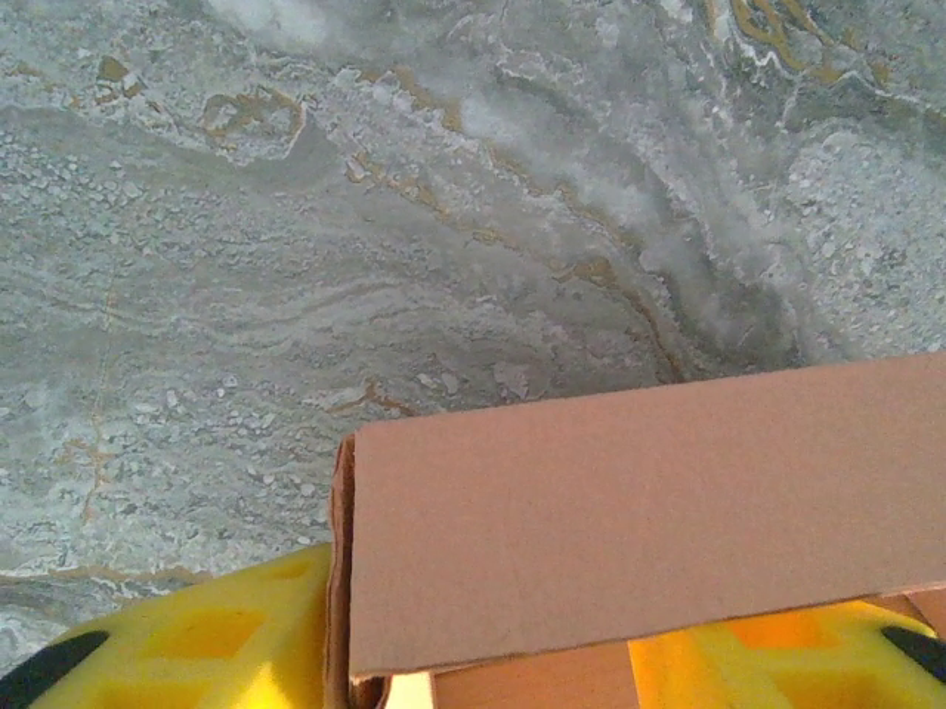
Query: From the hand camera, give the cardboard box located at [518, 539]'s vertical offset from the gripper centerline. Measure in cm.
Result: up: 2.4
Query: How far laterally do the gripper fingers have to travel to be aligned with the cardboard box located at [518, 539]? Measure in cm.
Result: right: 0.3
